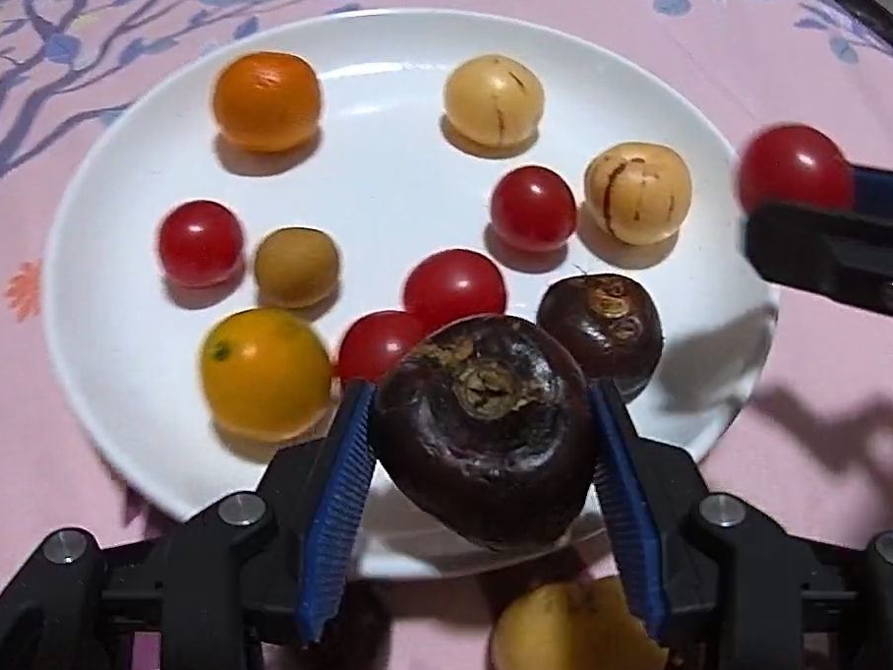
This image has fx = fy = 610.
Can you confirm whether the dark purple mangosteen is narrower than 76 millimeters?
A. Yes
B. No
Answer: A
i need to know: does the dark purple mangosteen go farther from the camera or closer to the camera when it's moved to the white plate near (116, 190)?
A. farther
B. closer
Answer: A
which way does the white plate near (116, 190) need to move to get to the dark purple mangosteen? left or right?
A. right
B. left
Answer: A
